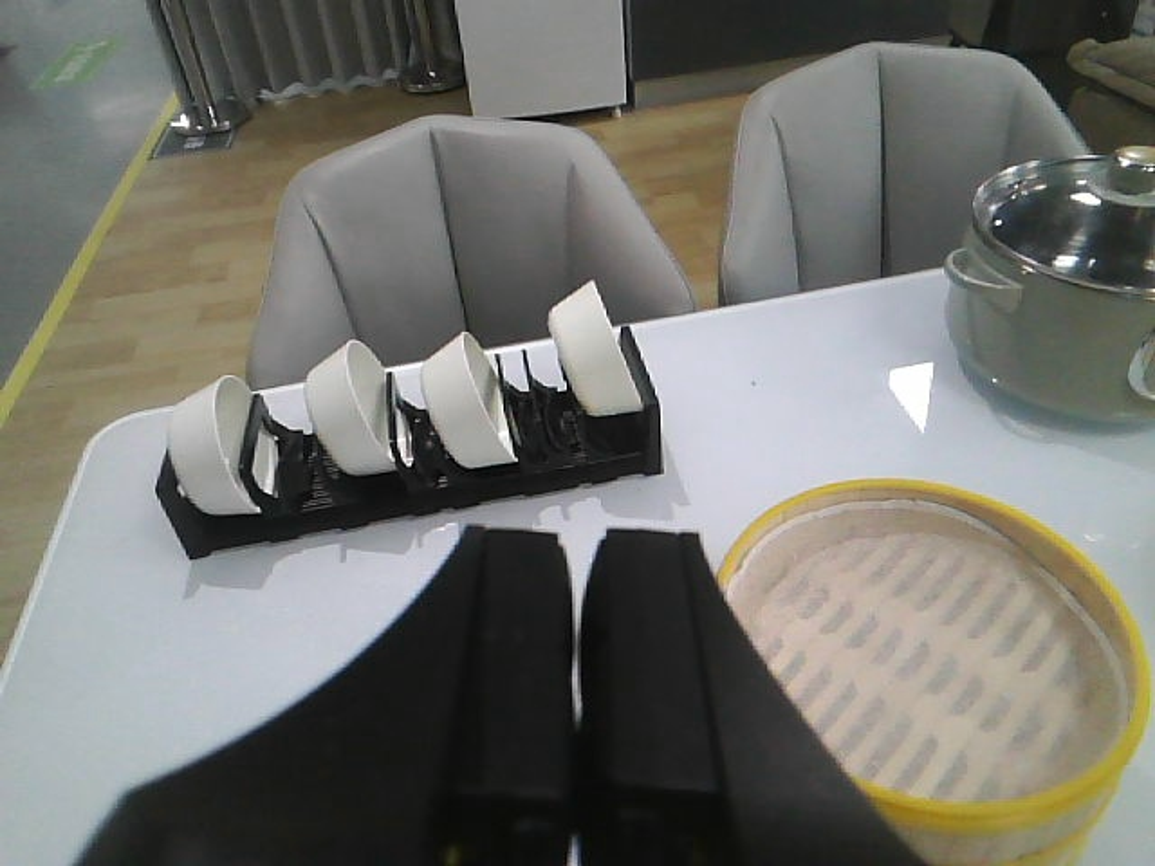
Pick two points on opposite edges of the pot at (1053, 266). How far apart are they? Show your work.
True span ≈ 22.7 cm
Edges: (1049, 161), (1049, 408)
Apparent span = 408 - 161 = 247 px
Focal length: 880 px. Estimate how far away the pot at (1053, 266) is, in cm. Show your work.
Depth = focal length × true span / apparent span = 880 × 22.7 / 247 = 80.9 cm
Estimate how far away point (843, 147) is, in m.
1.075
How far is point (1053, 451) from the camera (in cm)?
74.2
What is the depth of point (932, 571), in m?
0.541
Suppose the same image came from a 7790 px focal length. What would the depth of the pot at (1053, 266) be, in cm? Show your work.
Depth = focal length × true span / apparent span = 7790 × 22.7 / 247 = 715.9 cm
